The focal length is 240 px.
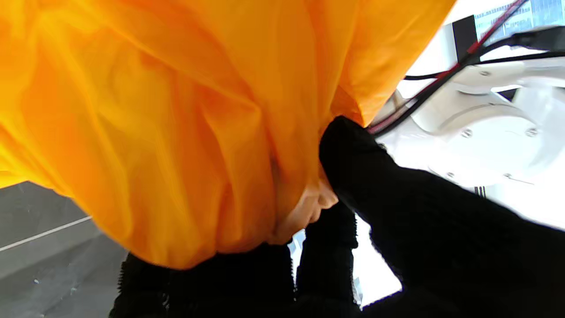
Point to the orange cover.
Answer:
(176,132)

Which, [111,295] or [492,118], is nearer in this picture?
[492,118]

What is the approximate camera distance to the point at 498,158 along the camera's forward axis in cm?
20.5

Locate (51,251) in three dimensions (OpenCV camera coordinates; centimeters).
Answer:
(-38.9, 16.3, 41.6)

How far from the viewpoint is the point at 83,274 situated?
452mm

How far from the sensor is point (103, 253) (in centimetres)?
47.6

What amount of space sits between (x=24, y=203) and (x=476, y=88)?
0.624 metres

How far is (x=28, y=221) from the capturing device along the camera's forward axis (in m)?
0.391

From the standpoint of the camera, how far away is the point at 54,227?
0.416 metres

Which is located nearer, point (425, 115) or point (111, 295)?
point (425, 115)

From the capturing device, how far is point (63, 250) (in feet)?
1.408

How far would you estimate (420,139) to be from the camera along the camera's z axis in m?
0.217

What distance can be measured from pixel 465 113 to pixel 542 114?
0.054m

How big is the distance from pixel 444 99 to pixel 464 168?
65 mm

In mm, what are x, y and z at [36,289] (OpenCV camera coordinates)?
(-404, 224, 401)

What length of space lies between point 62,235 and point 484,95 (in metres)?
0.629

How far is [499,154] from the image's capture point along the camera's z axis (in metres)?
0.203

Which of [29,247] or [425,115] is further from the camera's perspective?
[29,247]
